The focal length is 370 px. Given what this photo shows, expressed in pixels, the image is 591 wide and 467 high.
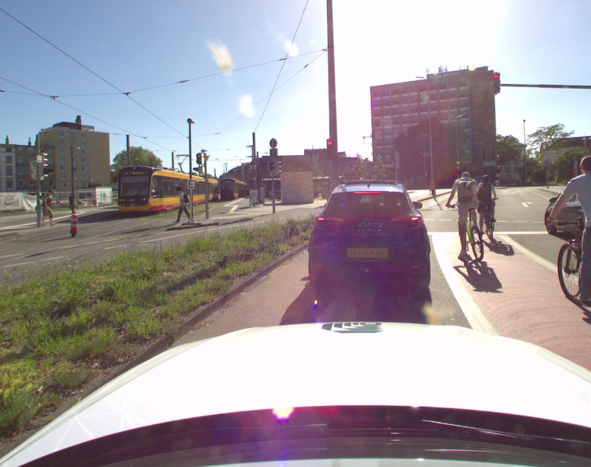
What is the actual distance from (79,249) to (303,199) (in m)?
22.5

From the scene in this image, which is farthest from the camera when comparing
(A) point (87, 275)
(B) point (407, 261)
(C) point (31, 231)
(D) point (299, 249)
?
(C) point (31, 231)

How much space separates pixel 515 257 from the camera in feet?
22.7

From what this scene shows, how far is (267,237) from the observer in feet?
30.2

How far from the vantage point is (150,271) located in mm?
6221

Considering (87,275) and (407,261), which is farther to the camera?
(87,275)

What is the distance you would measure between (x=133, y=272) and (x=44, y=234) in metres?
13.6

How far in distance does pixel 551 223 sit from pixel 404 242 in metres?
1.86

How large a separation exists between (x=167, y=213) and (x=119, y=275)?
2295cm

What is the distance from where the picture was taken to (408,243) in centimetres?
491

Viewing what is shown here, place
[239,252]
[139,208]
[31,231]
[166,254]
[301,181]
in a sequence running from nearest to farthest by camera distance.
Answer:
[239,252] → [166,254] → [31,231] → [139,208] → [301,181]

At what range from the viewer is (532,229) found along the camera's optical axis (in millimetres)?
10612

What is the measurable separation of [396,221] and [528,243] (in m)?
5.59

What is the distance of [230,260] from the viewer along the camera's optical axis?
22.1 feet

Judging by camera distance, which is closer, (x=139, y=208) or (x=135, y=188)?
(x=139, y=208)

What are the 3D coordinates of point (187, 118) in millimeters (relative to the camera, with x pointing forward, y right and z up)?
(16335, -4647, 4988)

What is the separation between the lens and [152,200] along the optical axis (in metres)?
26.4

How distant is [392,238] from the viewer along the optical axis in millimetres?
4920

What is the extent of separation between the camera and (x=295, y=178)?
32.5 m

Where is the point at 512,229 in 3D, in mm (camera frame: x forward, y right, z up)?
(10886, 6899, 102)

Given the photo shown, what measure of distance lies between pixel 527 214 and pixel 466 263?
10.8m

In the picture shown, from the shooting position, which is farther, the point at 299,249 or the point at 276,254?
the point at 299,249

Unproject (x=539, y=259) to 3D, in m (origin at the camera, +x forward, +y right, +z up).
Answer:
(6.74, 4.82, -0.52)
